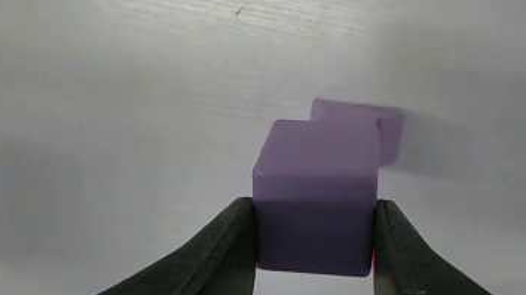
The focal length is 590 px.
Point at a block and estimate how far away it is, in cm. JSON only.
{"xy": [315, 168], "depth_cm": 13.1}
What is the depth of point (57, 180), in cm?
37.2
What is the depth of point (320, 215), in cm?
13.2
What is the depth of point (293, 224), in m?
0.13
